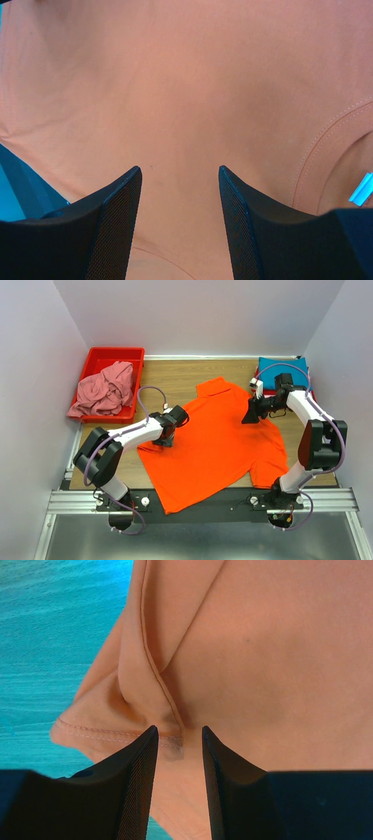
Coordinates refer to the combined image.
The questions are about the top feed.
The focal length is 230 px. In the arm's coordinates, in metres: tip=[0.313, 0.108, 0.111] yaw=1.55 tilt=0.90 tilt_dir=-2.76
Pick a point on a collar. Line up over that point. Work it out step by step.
Collar: at (326, 145)
Spot straight below the gripper: (224, 154)
Gap right in the image ≈ 0.091 m
Gap up in the image ≈ 0.011 m
Image right, in the arm's axes = (cos(yaw), sin(yaw)) = (cos(1.55), sin(1.55)) = (0.021, 1.000)
Image up, in the arm's axes = (-sin(yaw), cos(yaw)) = (-1.000, 0.021)
Move = gap right × image right + gap up × image up = 0.091 × (0.021, 1.000) + 0.011 × (-1.000, 0.021) = (-0.009, 0.091) m
Goal = tip + move = (0.313, 0.108) + (-0.009, 0.091) = (0.304, 0.199) m
Length of the move = √((-0.009)² + 0.091²) = 0.091 m
Lined up before the move (within 0.02 m)? 0.091 ≥ 0.02, so no
